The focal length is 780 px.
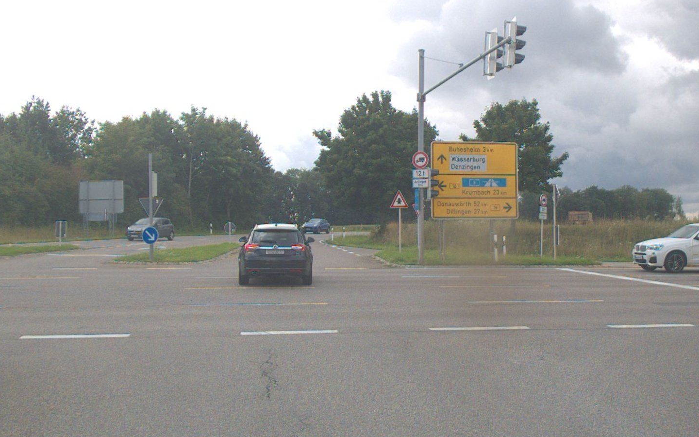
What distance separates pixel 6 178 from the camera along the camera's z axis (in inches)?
2189

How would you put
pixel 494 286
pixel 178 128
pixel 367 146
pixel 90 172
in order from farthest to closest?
1. pixel 178 128
2. pixel 90 172
3. pixel 367 146
4. pixel 494 286

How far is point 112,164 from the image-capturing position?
216ft

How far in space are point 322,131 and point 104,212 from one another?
17.2m

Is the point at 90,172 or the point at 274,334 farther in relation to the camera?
the point at 90,172

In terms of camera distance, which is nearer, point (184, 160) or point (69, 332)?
point (69, 332)

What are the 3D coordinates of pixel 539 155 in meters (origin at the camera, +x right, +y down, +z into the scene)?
(10.96, -3.46, 44.81)

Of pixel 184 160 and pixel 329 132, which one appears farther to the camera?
pixel 184 160

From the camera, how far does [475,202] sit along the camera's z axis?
97.6ft

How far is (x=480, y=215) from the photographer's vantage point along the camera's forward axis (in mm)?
29815

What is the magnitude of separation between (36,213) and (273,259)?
45.0m

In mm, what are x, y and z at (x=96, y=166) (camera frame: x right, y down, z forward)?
(-20460, -3975, 64796)

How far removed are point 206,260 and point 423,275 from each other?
10098 mm

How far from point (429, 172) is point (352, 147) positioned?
1218 inches

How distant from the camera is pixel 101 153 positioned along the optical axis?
6814cm

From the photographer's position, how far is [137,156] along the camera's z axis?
64.5 metres

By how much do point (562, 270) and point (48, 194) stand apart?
41.9 m

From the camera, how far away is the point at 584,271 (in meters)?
24.7

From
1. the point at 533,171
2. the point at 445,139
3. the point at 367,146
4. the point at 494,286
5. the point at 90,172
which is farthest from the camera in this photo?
the point at 90,172

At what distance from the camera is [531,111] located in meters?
46.0

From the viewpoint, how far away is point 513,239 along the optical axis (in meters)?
46.3

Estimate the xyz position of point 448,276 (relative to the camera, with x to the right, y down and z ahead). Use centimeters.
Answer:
(283, 157, 2225)

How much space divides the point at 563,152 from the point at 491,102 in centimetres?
549
